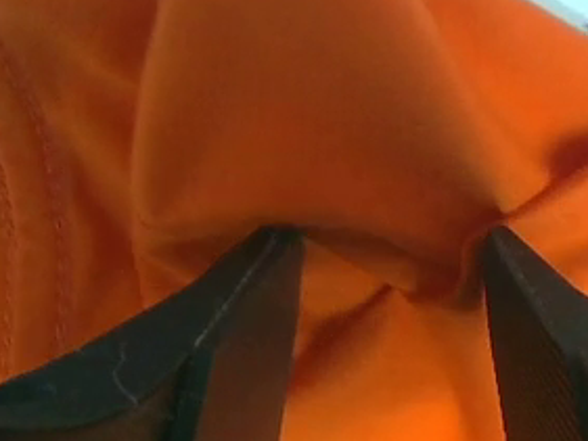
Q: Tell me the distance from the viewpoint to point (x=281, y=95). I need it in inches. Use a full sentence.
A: The distance from the camera to point (x=281, y=95) is 5 inches.
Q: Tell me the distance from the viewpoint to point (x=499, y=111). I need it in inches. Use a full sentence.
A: The distance from the camera to point (x=499, y=111) is 5 inches.
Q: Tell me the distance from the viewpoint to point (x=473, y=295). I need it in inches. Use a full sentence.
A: The distance from the camera to point (x=473, y=295) is 6 inches.
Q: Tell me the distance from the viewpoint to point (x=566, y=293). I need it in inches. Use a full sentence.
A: The distance from the camera to point (x=566, y=293) is 4 inches.
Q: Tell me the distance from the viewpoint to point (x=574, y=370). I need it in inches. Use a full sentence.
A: The distance from the camera to point (x=574, y=370) is 3 inches.
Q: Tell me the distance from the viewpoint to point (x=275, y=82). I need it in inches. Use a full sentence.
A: The distance from the camera to point (x=275, y=82) is 5 inches.
